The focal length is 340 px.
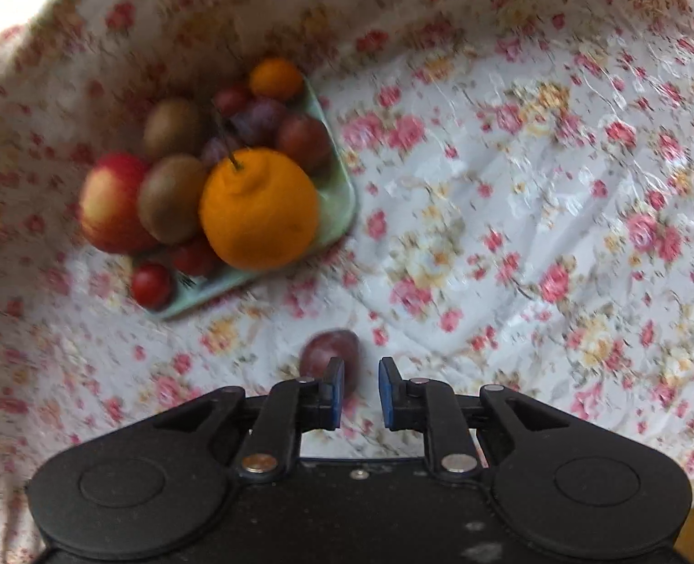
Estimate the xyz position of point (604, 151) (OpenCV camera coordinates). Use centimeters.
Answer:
(17.2, -8.9, 16.7)

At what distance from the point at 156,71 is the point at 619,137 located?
1.084 feet

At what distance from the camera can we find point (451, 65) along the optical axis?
0.203 metres

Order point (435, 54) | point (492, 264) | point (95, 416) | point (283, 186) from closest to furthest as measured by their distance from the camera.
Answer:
point (283, 186) → point (492, 264) → point (435, 54) → point (95, 416)

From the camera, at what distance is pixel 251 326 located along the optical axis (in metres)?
0.211

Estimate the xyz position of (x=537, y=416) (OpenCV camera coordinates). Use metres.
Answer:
(0.048, 0.034, 0.071)

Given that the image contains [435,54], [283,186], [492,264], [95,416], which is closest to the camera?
[283,186]

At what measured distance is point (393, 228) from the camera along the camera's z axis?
0.196 meters

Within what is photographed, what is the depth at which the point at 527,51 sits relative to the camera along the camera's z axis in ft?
0.624

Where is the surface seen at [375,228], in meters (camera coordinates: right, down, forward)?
(0.017, -0.032, 0.198)

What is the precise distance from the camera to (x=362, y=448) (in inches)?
7.22

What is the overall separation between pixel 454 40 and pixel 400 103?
7.6 centimetres

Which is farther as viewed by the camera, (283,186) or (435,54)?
(435,54)

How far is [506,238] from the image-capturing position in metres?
0.179

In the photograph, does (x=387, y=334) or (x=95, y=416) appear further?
(x=95, y=416)

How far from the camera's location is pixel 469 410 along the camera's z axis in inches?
3.28

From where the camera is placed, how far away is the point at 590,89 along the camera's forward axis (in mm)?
174

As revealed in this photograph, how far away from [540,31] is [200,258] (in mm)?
316

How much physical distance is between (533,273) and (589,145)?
0.104m

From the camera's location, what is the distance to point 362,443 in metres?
0.184

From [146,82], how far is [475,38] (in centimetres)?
24.8

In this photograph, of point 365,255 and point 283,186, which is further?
point 365,255

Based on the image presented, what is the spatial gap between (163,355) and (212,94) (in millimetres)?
201
